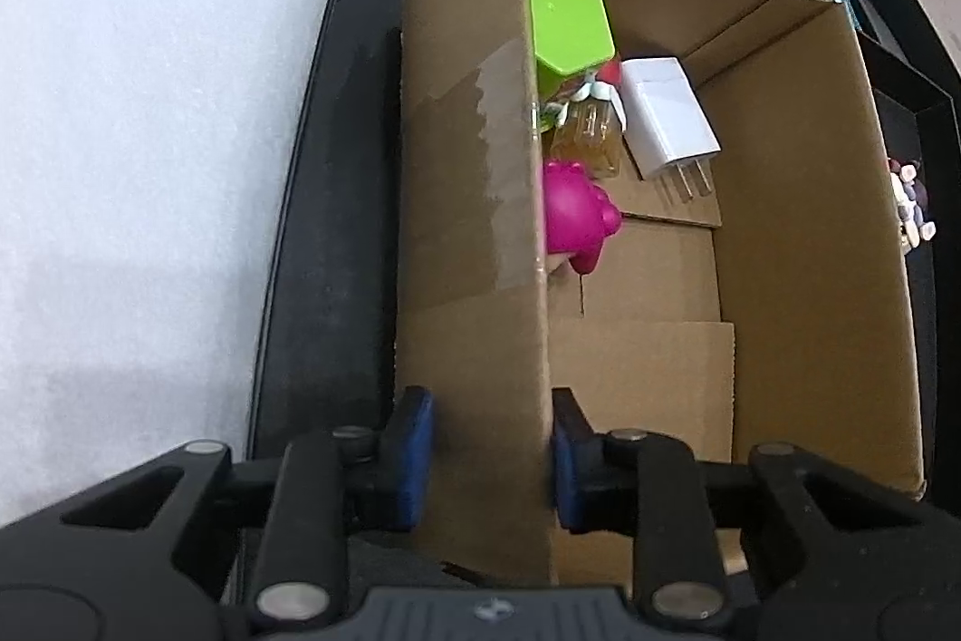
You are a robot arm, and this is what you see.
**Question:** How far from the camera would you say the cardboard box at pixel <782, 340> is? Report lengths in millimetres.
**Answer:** 253 mm

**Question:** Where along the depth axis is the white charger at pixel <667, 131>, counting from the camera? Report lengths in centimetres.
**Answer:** 26.8 cm

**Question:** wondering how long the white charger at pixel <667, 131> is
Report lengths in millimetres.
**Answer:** 66 mm

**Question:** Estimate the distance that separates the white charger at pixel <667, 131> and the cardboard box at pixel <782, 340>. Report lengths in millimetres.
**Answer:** 97 mm

